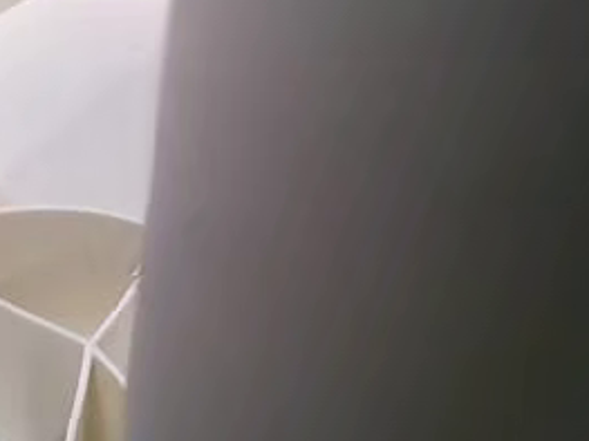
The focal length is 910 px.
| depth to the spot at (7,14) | 24 cm. |
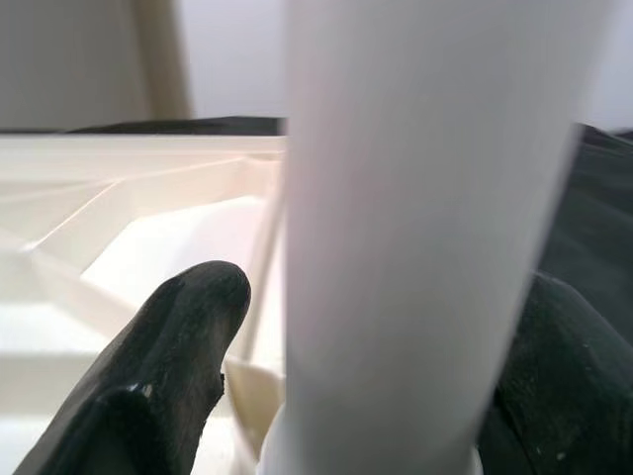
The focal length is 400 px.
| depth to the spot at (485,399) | 6 cm. |
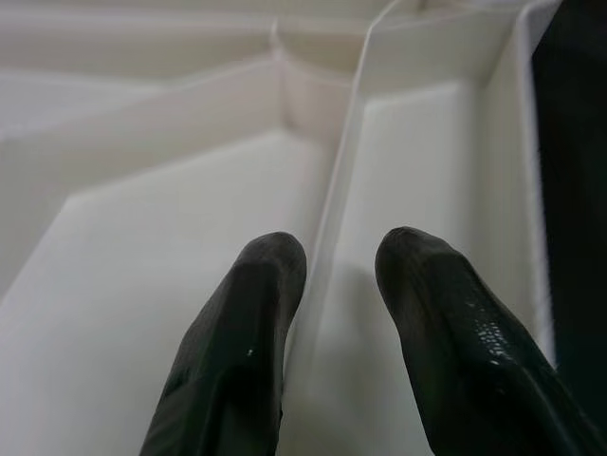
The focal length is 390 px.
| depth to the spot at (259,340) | 6 cm. |
